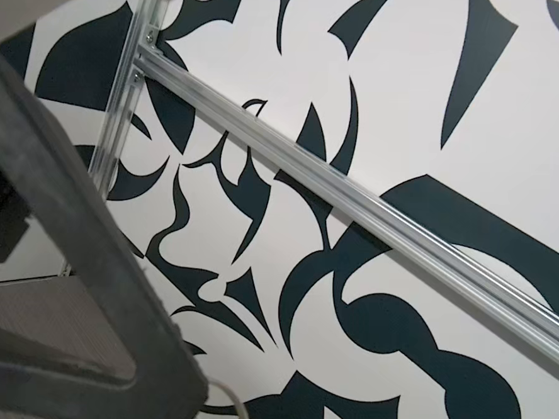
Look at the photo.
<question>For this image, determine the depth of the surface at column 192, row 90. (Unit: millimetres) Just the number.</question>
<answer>641</answer>
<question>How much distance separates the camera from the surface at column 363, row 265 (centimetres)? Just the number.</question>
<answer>52.8</answer>
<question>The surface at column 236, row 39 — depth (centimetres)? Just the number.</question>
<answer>62.4</answer>
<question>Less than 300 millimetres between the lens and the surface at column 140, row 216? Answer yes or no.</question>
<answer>no</answer>
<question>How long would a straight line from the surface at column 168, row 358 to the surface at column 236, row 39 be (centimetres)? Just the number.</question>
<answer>59.7</answer>
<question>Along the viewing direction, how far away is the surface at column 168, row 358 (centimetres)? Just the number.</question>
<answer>8.2</answer>
